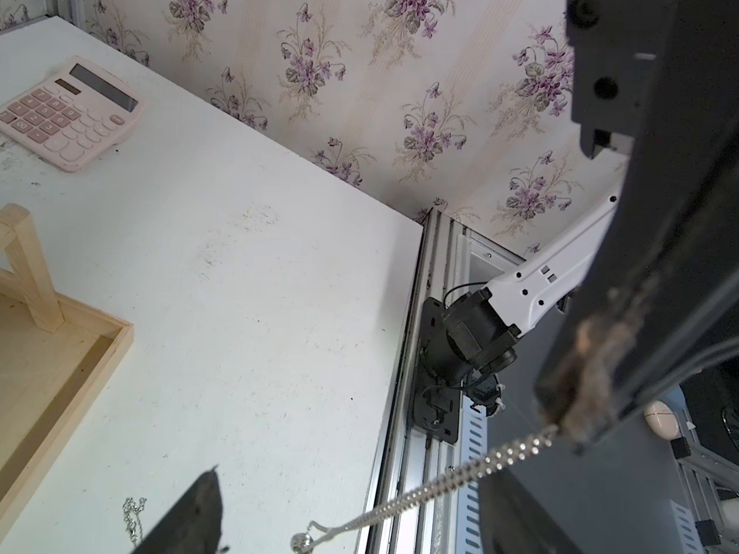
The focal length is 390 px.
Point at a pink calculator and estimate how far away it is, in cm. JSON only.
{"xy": [79, 114], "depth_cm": 51.9}
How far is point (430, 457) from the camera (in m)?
0.469
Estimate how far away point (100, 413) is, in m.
0.362
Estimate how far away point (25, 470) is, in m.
0.292
